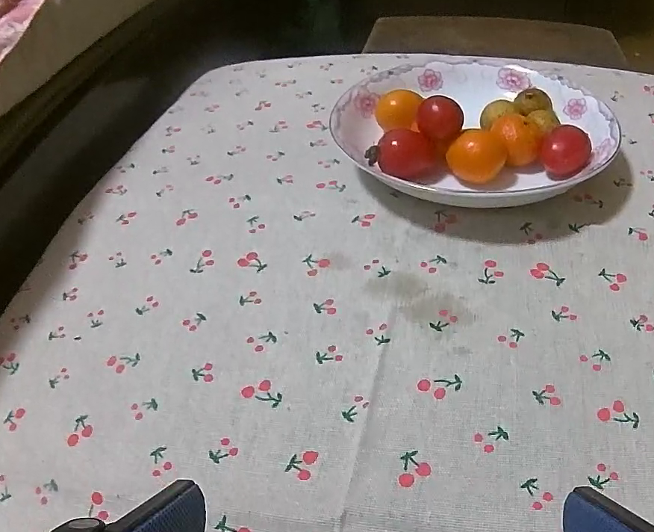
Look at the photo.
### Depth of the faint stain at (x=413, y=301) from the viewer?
Roughly 28 cm from the viewpoint.

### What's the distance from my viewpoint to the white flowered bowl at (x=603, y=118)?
Maybe 33 cm.

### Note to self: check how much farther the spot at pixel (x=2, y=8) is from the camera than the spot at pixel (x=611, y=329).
The spot at pixel (x=2, y=8) is farther by 10 cm.

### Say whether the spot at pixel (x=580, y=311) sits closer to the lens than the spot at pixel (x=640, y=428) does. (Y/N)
N.

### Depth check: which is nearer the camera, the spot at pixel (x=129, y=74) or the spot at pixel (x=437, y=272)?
The spot at pixel (x=437, y=272), I think.

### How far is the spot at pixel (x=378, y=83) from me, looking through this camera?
The camera is 40 cm from the spot at pixel (x=378, y=83).

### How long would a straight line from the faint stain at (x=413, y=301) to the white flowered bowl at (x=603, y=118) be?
Roughly 19 cm in a straight line.

